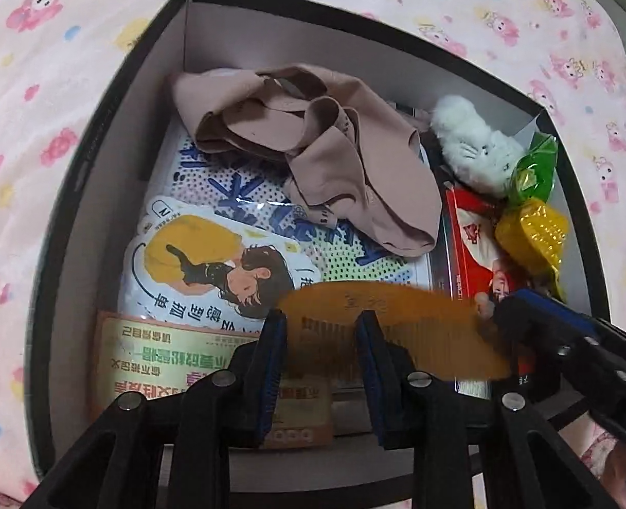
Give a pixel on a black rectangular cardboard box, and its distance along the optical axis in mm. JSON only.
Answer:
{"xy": [64, 233], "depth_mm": 77}

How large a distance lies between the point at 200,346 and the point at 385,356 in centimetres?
7.9

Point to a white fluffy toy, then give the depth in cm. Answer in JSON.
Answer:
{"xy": [475, 145], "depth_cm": 18.6}

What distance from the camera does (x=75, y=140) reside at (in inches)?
6.39

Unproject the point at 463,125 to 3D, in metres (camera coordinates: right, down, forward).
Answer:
(0.104, -0.088, 0.187)

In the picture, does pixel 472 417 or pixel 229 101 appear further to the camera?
pixel 229 101

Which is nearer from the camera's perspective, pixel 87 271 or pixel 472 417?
pixel 472 417

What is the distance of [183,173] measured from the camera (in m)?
0.152

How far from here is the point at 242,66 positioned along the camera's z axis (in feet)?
0.572

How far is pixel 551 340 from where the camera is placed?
4.02 inches

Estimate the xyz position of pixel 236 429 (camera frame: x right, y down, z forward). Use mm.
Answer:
(-18, 41, 64)

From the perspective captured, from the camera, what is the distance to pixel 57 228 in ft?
0.240

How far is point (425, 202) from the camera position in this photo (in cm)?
17.0

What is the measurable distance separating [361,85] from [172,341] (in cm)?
16.5

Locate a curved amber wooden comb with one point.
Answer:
(391, 334)

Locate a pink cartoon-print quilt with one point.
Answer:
[12,58]

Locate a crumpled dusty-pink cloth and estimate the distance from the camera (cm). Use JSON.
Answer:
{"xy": [321, 151], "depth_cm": 14.2}

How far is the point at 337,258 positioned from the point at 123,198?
11.1 cm

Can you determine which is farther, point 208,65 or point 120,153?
point 208,65

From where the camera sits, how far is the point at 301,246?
0.159 meters

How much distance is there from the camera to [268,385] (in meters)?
0.079
